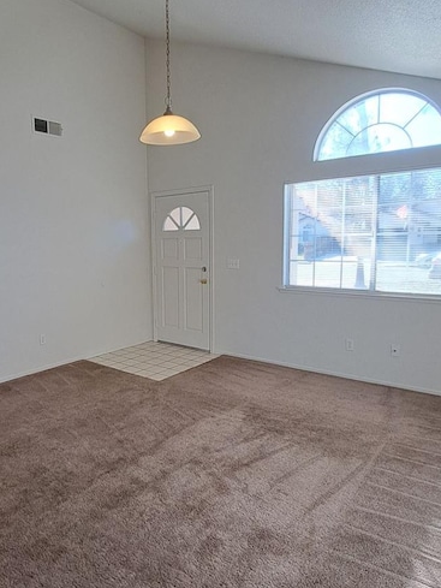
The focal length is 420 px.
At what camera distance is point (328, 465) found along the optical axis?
2.99 m

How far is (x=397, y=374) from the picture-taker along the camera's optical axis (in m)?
4.52

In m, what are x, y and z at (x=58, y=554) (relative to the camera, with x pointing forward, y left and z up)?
(2.06, 0.82, -1.30)

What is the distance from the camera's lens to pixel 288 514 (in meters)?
2.48

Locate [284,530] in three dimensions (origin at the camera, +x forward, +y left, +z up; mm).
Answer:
(2334, -319, -1249)

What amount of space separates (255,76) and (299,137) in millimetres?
952

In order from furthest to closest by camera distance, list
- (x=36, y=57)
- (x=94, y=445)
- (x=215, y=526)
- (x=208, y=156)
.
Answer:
(x=208, y=156), (x=36, y=57), (x=94, y=445), (x=215, y=526)

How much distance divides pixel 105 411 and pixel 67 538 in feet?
5.30

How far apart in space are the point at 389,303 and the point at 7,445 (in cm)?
373

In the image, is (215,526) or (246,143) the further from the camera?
(246,143)

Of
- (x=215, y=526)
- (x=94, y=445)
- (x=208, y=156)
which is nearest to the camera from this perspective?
(x=215, y=526)

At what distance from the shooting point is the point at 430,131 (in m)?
4.10

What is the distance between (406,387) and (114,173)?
169 inches

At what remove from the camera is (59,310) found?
4.99 m

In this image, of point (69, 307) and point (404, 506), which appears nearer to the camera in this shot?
point (404, 506)

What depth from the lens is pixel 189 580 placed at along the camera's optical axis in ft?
6.45

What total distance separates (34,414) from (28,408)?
0.17 meters

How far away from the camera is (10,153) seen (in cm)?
425

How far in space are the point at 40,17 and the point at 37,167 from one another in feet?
5.45

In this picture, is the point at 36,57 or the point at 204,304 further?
the point at 204,304

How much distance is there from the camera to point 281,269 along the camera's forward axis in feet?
16.5

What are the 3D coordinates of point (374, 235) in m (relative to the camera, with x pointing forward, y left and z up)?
(4.48, -1.53, 0.62)

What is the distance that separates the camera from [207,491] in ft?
8.65
